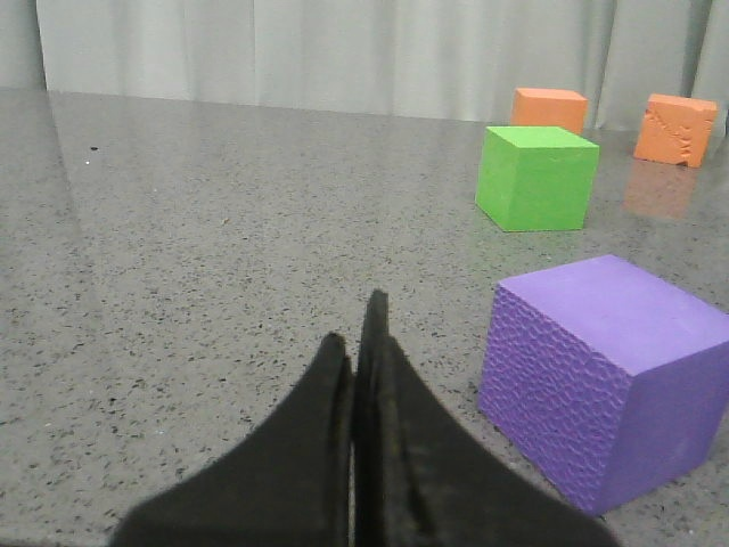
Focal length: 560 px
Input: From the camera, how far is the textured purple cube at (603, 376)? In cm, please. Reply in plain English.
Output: From the viewpoint of this photo, the textured purple cube at (603, 376) is 16.6 centimeters away.
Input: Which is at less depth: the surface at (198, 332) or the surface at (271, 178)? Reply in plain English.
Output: Of the surface at (198, 332) and the surface at (271, 178), the one in front from the camera's view is the surface at (198, 332).
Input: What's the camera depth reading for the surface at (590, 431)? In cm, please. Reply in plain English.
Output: Measured from the camera, the surface at (590, 431) is 17.4 centimeters away.
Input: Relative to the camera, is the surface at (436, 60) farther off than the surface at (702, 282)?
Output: yes
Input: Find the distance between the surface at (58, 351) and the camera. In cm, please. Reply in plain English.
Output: The z-distance from the camera to the surface at (58, 351) is 24.8 centimeters.
